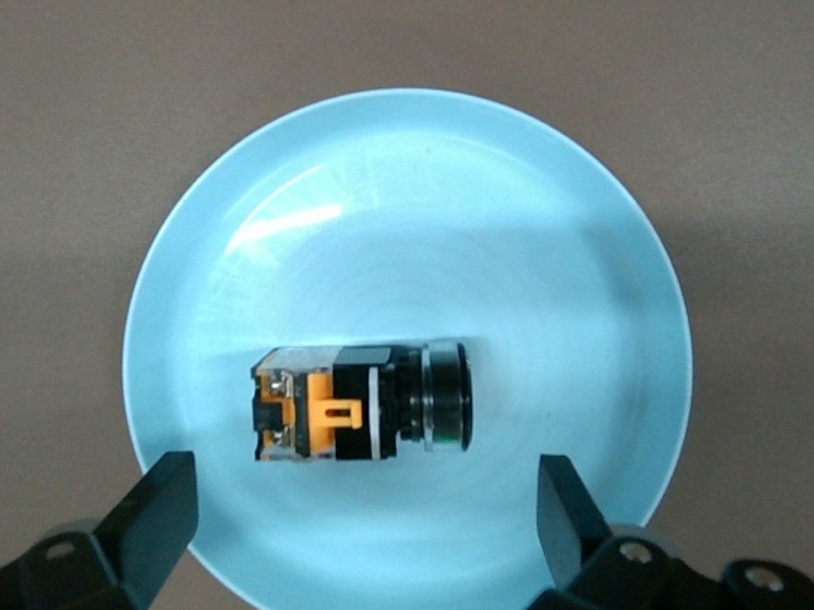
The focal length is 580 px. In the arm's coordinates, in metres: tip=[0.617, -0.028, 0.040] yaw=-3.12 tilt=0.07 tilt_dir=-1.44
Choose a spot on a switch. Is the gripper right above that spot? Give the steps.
Switch: pixel (354, 408)
Where the gripper would land: (376, 436)
Offset right in the picture ≈ -0.004 m
Offset up in the picture ≈ 0.020 m
Picture right, in the arm's axes = (cos(yaw), sin(yaw)) = (cos(-3.12), sin(-3.12)) = (-1.000, -0.022)
Picture up, in the arm's axes = (-sin(yaw), cos(yaw)) = (0.022, -1.000)
Move = offset right · picture right + offset up · picture up = -0.004 · (-1.000, -0.022) + 0.020 · (0.022, -1.000) = (0.004, -0.020) m
Target = tip + move = (0.617, -0.028) + (0.004, -0.020) = (0.621, -0.048) m
Distance to move = √(0.004² + (-0.020)²) = 0.02040 m
Lined up (within 0.02 m)? 0.02040 ≥ 0.02, so no
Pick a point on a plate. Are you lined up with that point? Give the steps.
Plate: pixel (414, 233)
Where the gripper would land: (376, 436)
Offset right in the picture ≈ 0.015 m
Offset up in the picture ≈ 0.073 m
Picture right, in the arm's axes = (cos(yaw), sin(yaw)) = (cos(-3.12), sin(-3.12)) = (-1.000, -0.022)
Picture up, in the arm's axes = (-sin(yaw), cos(yaw)) = (0.022, -1.000)
Move = offset right · picture right + offset up · picture up = 0.015 · (-1.000, -0.022) + 0.073 · (0.022, -1.000) = (-0.013, -0.073) m
Target = tip + move = (0.617, -0.028) + (-0.013, -0.073) = (0.604, -0.101) m
Distance to move = √((-0.013)² + (-0.073)²) = 0.074 m
Lined up (within 0.02 m)? 0.074 ≥ 0.02, so no
